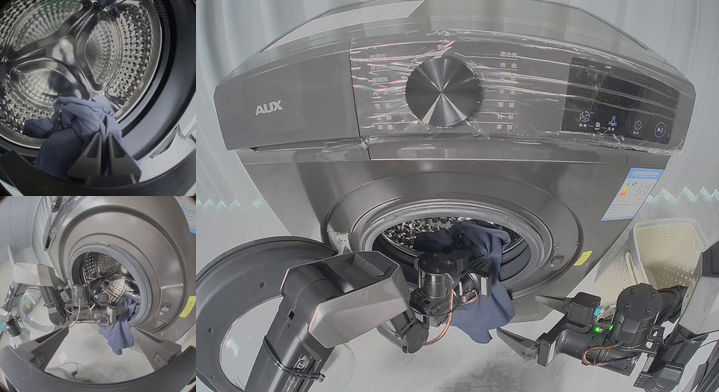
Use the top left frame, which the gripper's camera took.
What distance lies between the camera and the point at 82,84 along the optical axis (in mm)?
290

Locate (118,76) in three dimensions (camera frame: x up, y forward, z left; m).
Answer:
(0.103, 0.304, -0.099)

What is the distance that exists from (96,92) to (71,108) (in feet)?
0.839

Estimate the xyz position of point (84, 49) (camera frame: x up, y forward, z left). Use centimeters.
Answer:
(17.5, 20.4, 5.2)

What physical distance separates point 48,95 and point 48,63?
0.123 m

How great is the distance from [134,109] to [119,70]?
0.252 m

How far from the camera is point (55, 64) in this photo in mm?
199

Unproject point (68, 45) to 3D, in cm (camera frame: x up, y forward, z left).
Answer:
(17.6, 17.5, 10.2)

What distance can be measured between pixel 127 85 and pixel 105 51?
0.188 meters

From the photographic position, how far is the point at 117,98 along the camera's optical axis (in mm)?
287

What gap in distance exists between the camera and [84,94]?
319mm

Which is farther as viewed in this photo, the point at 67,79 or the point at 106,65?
the point at 106,65

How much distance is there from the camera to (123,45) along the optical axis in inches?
9.47

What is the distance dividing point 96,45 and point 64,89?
22.6 cm

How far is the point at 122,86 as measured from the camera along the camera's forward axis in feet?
0.927

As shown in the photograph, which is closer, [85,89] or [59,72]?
[59,72]

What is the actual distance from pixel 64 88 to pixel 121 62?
0.284 meters

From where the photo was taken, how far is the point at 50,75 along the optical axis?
0.214m

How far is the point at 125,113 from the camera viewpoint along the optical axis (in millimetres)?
115

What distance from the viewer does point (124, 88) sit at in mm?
269

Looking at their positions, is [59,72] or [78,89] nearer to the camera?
[59,72]
